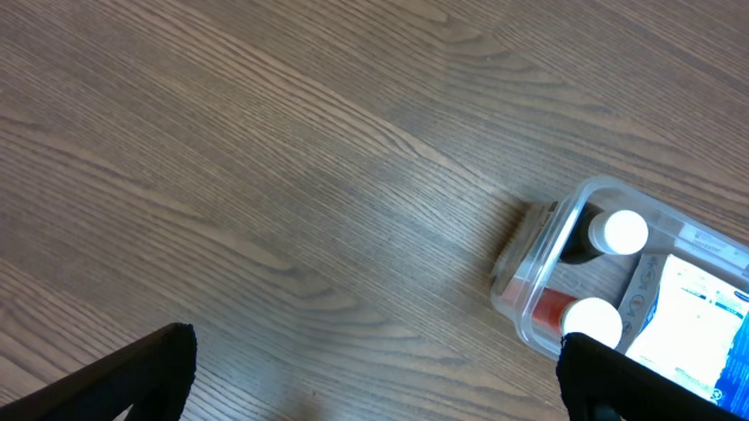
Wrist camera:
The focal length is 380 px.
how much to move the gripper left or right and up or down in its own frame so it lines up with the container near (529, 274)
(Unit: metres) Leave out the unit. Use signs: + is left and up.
(-0.111, -0.089)
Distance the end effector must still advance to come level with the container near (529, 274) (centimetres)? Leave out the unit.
15.5
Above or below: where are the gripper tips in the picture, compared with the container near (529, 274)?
below
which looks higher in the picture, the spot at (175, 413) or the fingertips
the fingertips
